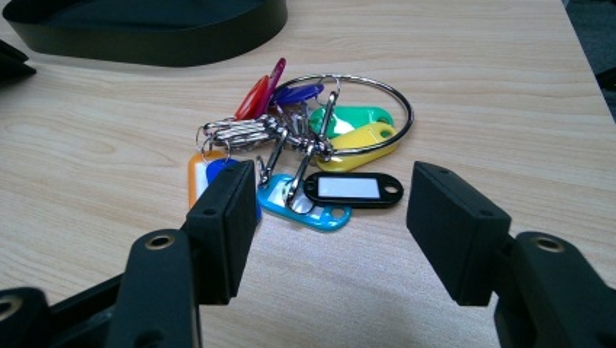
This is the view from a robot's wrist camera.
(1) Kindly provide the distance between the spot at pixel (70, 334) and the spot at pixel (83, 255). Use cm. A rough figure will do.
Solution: Best guess: 11 centimeters.
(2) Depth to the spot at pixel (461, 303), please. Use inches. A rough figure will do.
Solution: Estimated at 3 inches.
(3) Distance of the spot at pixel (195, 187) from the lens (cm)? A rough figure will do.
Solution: Its depth is about 16 centimeters.
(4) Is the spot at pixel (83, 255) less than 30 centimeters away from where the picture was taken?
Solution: Yep
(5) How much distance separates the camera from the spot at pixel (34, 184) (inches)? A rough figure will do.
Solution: 7 inches or so.
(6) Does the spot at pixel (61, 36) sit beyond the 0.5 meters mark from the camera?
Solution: Nope
